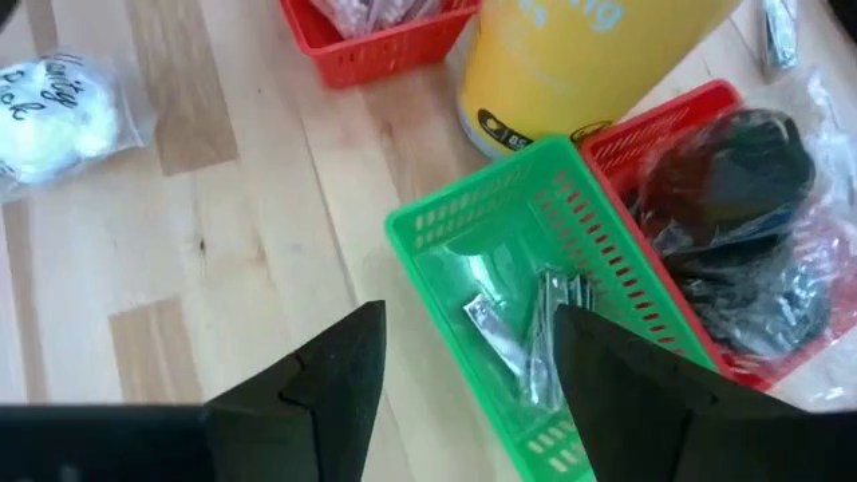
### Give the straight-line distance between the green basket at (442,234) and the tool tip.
Approx. 6.1 inches

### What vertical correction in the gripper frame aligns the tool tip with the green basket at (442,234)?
Down: 1.3 inches

